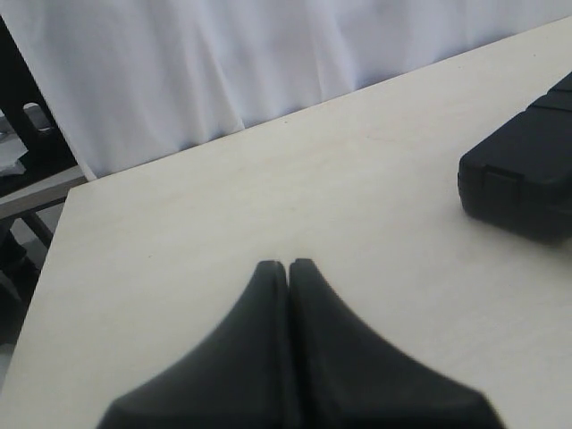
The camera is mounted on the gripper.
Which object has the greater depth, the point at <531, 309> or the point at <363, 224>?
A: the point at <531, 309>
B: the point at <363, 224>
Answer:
B: the point at <363, 224>
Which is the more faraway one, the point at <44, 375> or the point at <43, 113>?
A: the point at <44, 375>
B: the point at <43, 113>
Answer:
B: the point at <43, 113>
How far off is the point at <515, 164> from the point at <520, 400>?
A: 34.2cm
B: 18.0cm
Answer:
B: 18.0cm
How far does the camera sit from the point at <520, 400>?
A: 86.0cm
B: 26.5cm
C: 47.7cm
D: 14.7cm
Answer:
B: 26.5cm
